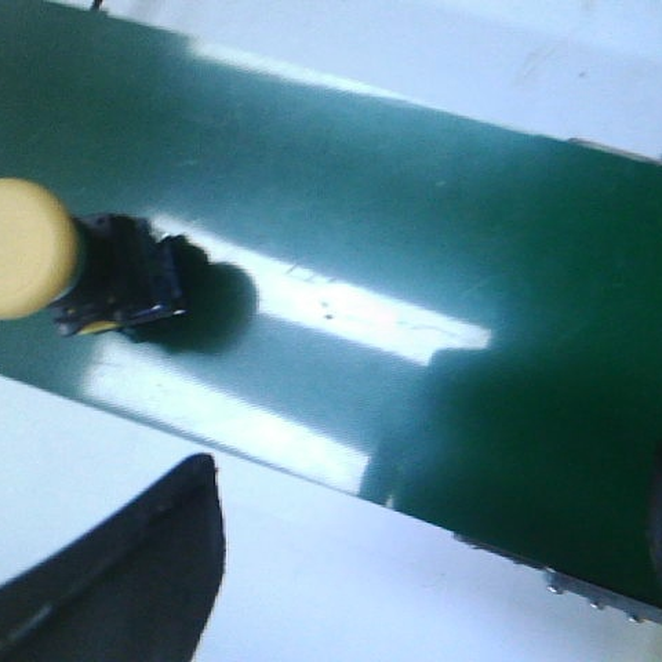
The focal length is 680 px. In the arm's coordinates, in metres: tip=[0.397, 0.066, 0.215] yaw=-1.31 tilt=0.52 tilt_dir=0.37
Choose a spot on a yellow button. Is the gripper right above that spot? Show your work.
Yellow button: at (36, 233)
Spot straight below the gripper: (470, 461)
Offset right in the picture ≈ -0.097 m
Offset up in the picture ≈ 0.059 m
Picture right, in the arm's axes = (cos(yaw), sin(yaw)) = (cos(-1.31), sin(-1.31)) = (0.258, -0.966)
Picture up, in the arm's axes = (-sin(yaw), cos(yaw)) = (0.966, 0.258)
Move = offset right · picture right + offset up · picture up = -0.097 · (0.258, -0.966) + 0.059 · (0.966, 0.258) = (0.032, 0.109) m
New position = tip + move = (0.397, 0.066) + (0.032, 0.109) = (0.429, 0.175) m
Length of the move = √(0.032² + 0.109²) = 0.114 m
Lined up (within 0.02 m)? 0.114 ≥ 0.02, so no
